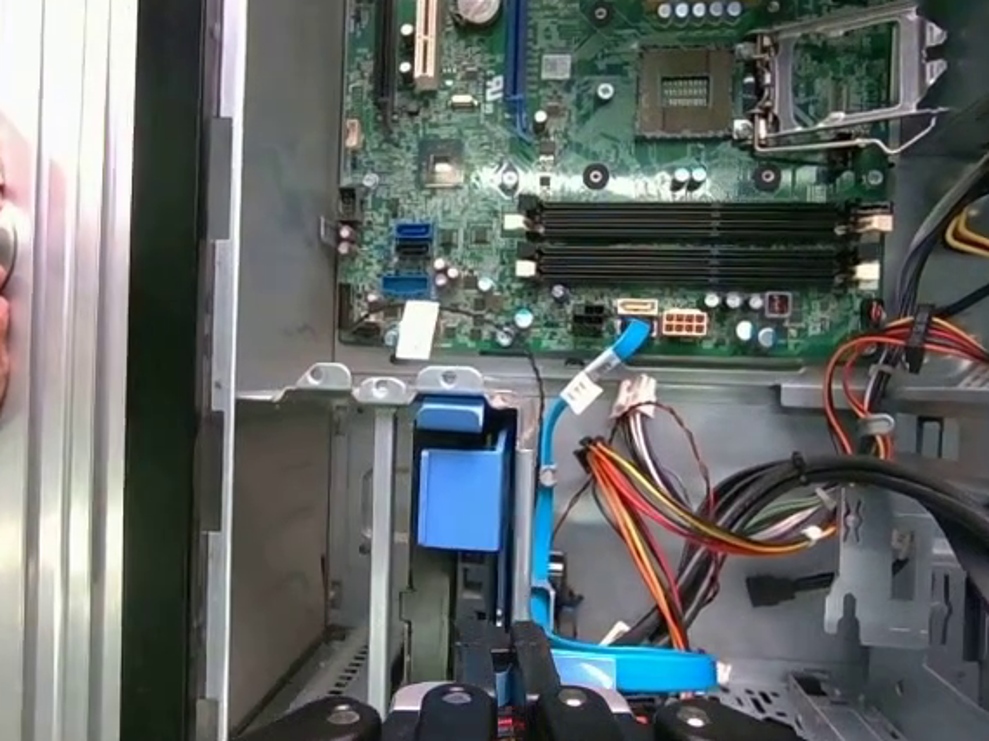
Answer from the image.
<question>I'd like to know the width of the chip near (686, 85). Tell me briefly.</question>
<answer>Probably around 1.6 inches.</answer>
<question>Determine the distance from the motherboard near (589, 143) to the chip near (686, 85). Answer in a sentence.</question>
<answer>That's roughly 1.9 inches.</answer>
